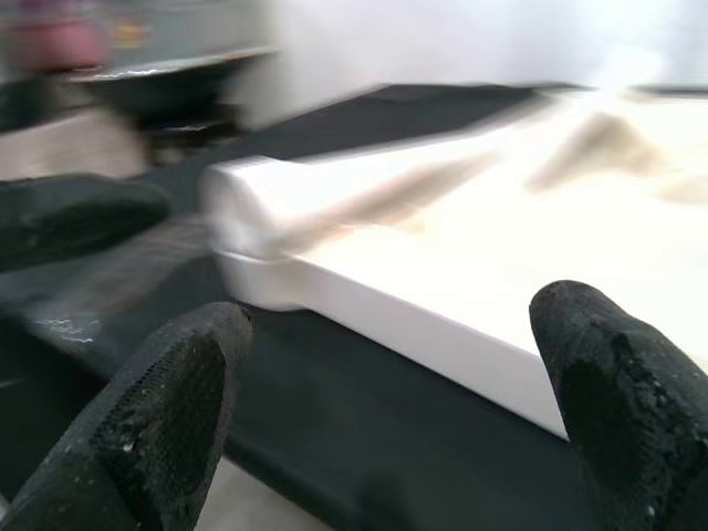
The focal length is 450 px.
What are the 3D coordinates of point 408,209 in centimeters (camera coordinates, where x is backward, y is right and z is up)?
(-27.0, 3.3, 3.2)

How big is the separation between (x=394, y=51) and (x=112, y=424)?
927 millimetres

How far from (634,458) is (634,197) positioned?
0.28 metres

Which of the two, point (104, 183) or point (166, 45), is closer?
point (104, 183)

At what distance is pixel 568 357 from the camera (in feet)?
0.27

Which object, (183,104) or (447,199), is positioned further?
(183,104)

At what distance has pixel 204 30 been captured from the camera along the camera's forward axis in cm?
84.7

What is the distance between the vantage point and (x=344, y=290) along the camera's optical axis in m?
0.22

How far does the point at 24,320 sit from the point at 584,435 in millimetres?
314

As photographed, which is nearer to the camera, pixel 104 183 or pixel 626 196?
pixel 104 183

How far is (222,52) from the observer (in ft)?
2.83

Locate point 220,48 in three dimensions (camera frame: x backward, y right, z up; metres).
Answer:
(-0.877, -0.262, 0.422)

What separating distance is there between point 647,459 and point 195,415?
0.222 feet

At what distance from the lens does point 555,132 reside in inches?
12.78

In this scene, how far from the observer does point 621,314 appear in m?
0.08

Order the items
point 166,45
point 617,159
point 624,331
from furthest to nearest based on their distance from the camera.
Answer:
1. point 166,45
2. point 617,159
3. point 624,331

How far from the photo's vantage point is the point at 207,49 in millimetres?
857

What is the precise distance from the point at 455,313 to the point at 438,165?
125 millimetres

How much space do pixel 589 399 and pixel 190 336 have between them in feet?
0.23

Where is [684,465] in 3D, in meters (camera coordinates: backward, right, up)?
(-0.058, 0.042, -0.026)

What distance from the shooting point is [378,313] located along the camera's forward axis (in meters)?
0.21

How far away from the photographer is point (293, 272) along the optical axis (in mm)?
230

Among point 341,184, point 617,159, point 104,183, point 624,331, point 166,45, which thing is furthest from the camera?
point 166,45
